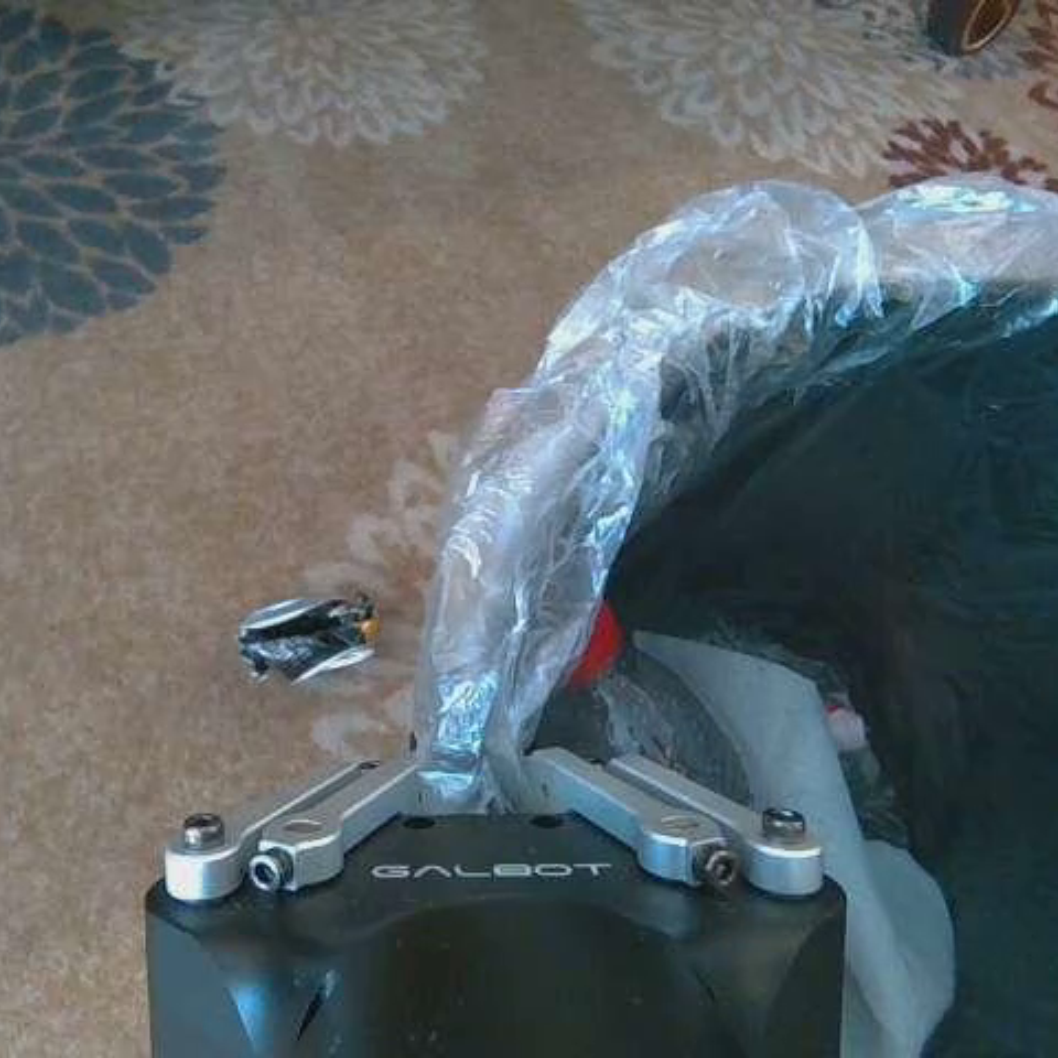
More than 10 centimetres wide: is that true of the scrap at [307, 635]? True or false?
False
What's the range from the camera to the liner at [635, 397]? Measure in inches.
It's about 6.5 inches away.
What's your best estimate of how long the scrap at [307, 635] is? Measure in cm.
around 7.6 centimetres
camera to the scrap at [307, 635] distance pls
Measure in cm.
About 47.6 centimetres.
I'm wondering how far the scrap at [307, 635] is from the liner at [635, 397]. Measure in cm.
Approximately 33.6 centimetres.
